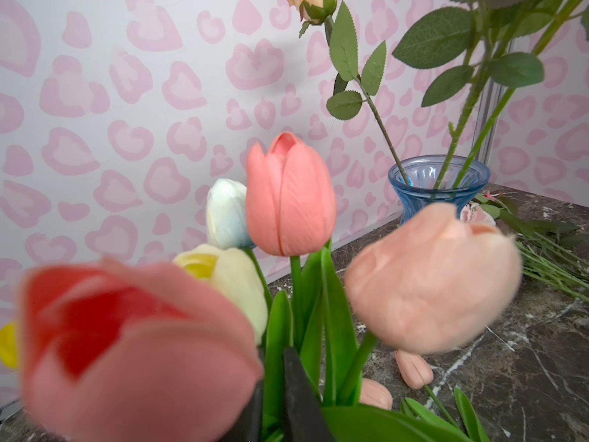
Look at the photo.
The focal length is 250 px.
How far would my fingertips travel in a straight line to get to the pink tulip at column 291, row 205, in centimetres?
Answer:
6
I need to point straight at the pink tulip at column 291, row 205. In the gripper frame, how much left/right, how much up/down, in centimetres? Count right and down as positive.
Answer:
(1, -5)
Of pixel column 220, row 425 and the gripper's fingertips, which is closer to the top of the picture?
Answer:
the gripper's fingertips
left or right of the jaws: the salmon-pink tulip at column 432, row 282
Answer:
right
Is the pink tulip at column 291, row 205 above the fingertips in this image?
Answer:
yes
